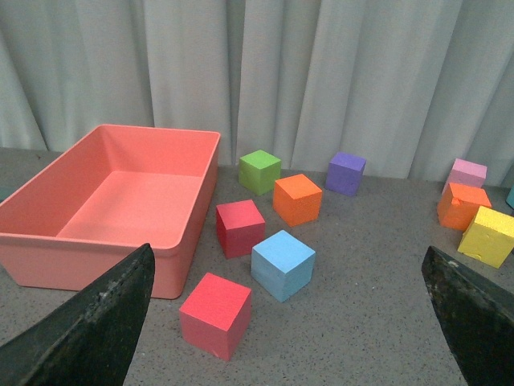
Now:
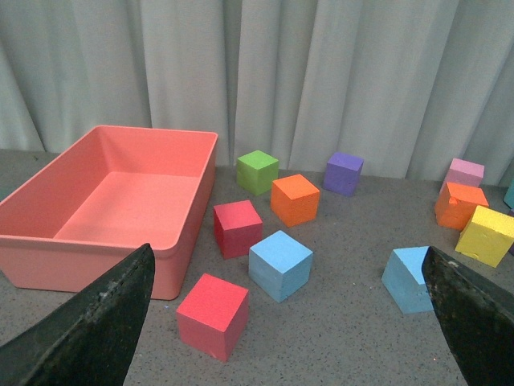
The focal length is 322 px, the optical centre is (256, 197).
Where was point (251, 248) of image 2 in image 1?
[254, 248]
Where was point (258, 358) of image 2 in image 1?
[260, 357]
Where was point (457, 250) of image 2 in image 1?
[459, 251]
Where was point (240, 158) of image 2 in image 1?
[242, 158]
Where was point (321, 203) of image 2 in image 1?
[323, 203]
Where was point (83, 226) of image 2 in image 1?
[85, 225]
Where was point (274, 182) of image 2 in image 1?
[276, 181]
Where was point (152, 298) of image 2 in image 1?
[155, 297]
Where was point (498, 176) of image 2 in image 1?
[500, 177]
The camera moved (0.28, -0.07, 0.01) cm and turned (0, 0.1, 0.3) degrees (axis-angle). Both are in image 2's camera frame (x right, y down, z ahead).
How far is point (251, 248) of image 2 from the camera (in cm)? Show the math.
Same point in image 1: (254, 248)
Lens distortion: small
Without the rotation = (254, 248) rotated by (0, -0.1, -0.3) degrees = (254, 248)
Disparity in x = 254 - 251 = 3 px, too small to triangulate
Depth ~ 42.7 cm
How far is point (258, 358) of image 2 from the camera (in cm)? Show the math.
Same point in image 1: (260, 357)
Lens distortion: small
Without the rotation = (260, 357) rotated by (0, -0.1, -0.3) degrees = (260, 357)
Disparity in x = 260 - 258 = 2 px, too small to triangulate
Depth ~ 36.3 cm
